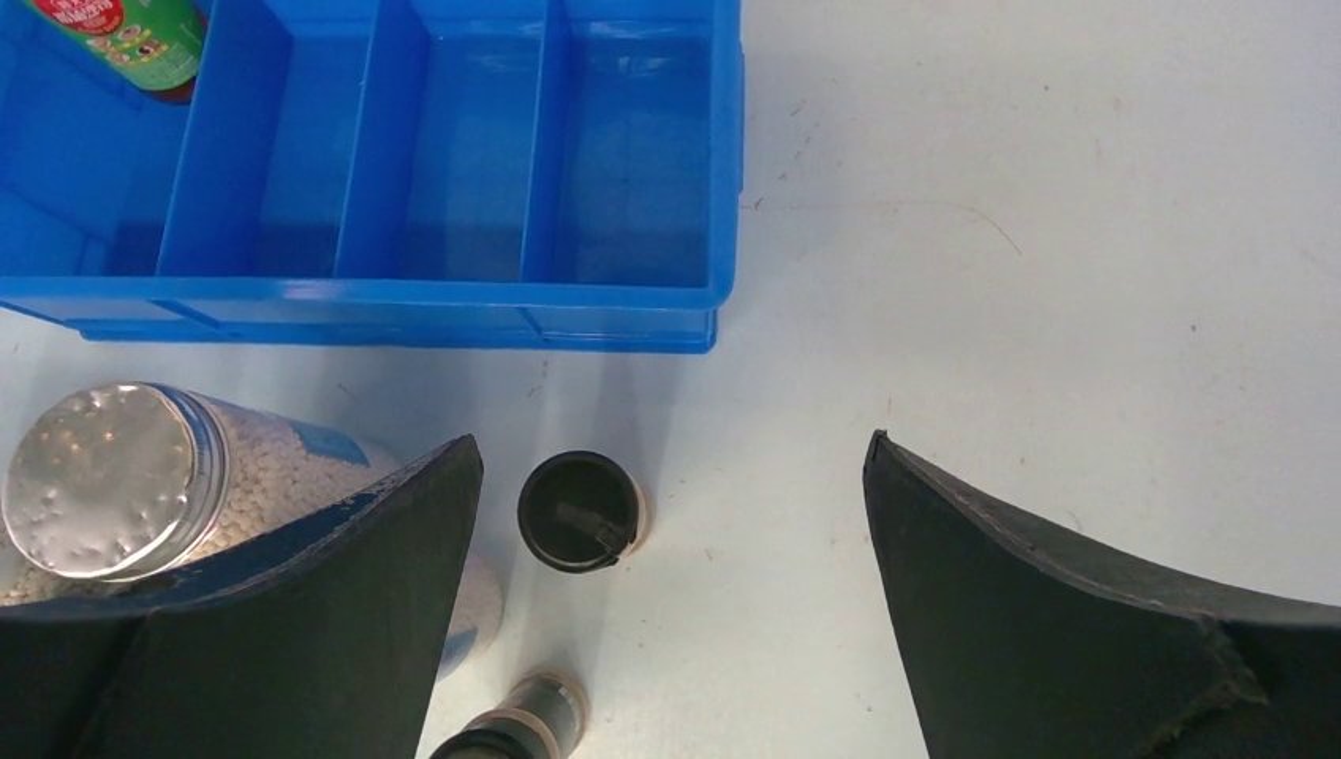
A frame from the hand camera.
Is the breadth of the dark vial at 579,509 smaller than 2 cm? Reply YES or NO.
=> NO
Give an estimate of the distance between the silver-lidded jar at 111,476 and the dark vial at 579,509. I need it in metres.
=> around 0.135 m
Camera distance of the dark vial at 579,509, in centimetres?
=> around 23.0 cm
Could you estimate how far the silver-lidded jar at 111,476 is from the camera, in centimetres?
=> around 19.3 cm
